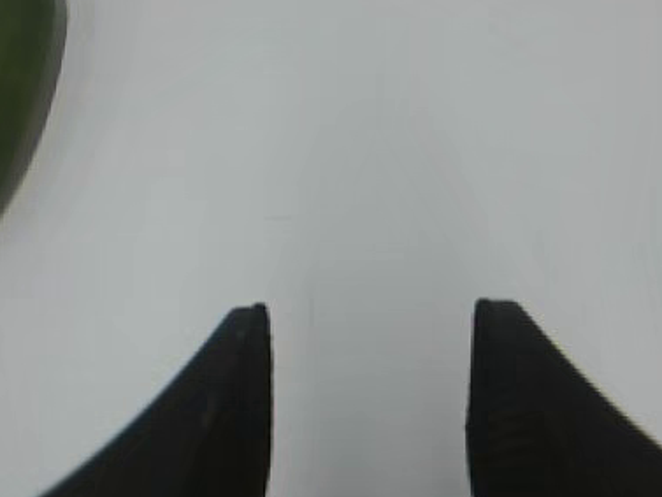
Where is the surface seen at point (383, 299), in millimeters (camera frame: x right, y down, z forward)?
(22, 21, 360)

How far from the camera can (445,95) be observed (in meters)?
0.412

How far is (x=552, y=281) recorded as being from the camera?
359 mm

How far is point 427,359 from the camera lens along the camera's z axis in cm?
34.6

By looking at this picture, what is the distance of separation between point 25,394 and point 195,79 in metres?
0.167

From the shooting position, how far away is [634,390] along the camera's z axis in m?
0.333

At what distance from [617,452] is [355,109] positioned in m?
0.340

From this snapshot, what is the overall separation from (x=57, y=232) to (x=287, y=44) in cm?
14.5

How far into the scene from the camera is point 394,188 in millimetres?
386

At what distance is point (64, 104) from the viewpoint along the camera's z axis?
418 millimetres

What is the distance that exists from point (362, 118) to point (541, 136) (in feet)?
0.279

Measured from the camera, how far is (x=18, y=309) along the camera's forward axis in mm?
364

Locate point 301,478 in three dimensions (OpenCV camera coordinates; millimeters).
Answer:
(-11, 84, 326)

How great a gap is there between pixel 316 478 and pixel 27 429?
0.111 meters

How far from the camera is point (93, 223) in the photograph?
1.258ft

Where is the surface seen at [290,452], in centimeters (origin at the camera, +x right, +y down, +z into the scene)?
(-1.5, 7.5, 33.0)

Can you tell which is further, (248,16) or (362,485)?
(248,16)

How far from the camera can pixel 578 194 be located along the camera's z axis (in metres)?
0.380

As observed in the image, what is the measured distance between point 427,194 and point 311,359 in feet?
0.305
